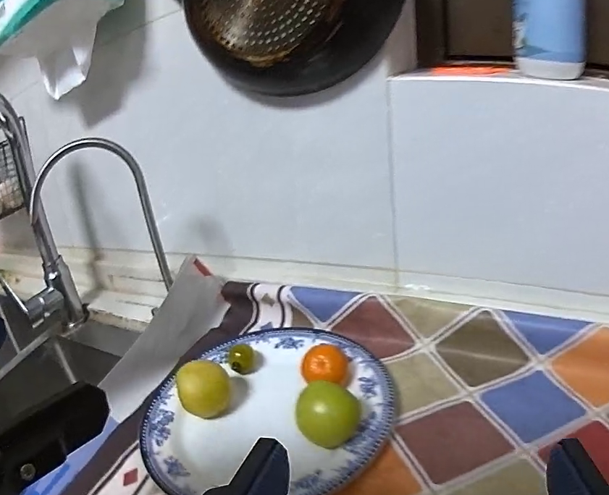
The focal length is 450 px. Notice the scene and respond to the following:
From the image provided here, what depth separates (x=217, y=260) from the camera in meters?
0.544

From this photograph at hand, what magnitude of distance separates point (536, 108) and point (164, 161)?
0.411m

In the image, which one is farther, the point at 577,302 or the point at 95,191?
the point at 95,191

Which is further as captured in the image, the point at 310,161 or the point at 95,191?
the point at 95,191

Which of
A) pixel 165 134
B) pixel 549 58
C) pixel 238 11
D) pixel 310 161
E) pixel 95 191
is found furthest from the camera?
pixel 95 191

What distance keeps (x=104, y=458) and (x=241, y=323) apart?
8.44 inches

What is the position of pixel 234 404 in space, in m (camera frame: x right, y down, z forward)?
(-0.066, 0.134, 0.373)

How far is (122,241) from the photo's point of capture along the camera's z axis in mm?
635

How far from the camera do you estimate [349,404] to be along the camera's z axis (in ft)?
0.978

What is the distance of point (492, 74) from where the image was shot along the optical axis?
33.0 centimetres

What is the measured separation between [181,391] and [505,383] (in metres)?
0.274

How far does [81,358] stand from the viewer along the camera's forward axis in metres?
0.537

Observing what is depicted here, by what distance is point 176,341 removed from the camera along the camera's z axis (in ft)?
1.486

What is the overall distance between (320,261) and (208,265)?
0.163m

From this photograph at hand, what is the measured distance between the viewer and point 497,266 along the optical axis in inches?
14.73

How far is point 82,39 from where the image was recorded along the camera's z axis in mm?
436

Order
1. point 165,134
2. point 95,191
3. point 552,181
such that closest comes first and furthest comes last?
point 552,181, point 165,134, point 95,191

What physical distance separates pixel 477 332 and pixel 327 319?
0.151m

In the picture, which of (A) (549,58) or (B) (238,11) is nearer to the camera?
(A) (549,58)

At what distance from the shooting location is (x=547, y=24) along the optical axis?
28.1 centimetres

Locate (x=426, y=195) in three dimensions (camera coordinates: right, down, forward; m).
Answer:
(0.105, -0.048, 0.384)

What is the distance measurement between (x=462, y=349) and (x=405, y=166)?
0.565ft

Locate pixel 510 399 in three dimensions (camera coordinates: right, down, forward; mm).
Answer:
(164, 121, 318)
